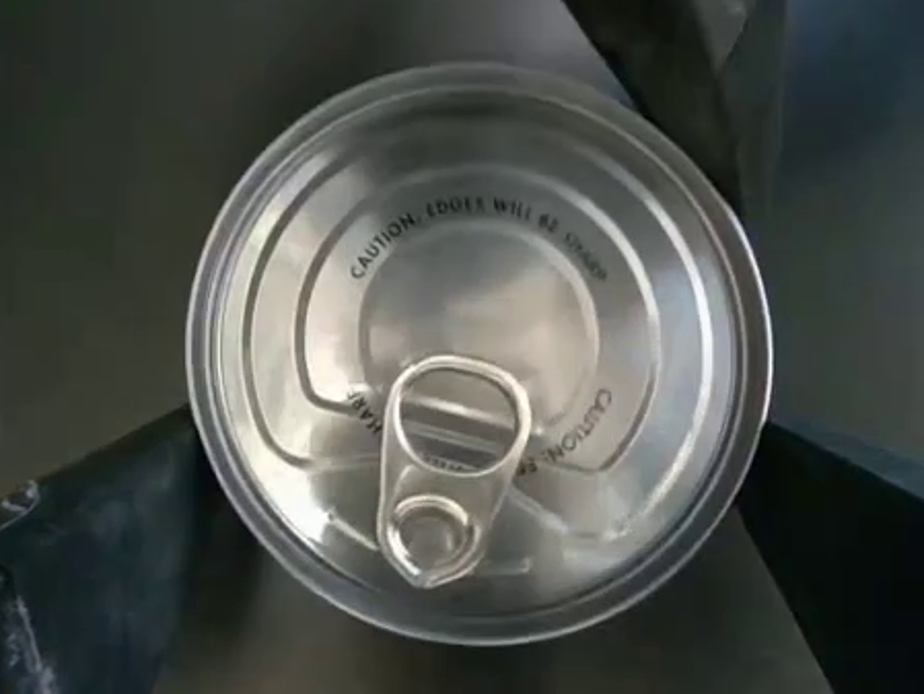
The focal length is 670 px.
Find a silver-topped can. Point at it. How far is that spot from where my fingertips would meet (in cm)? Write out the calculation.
Where the fingertips would meet: at (491, 438), depth: about 10.9 cm
Silver-topped can: at (480, 344), depth: about 9.8 cm
Ahead = object depth - fingertip depth = 9.8 - 10.9 = -1.1 cm
Right of the fingertips: about -0.3 cm
Down from the fingertips: about -1.5 cm
Distance = sqrt(ahead^2 + right^2 + down^2) = sqrt((-1.1)^2 + (-0.3)^2 + (-1.5)^2) = 1.9 cm
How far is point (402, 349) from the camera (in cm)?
9.8
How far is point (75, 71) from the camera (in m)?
0.149
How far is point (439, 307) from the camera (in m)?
0.099
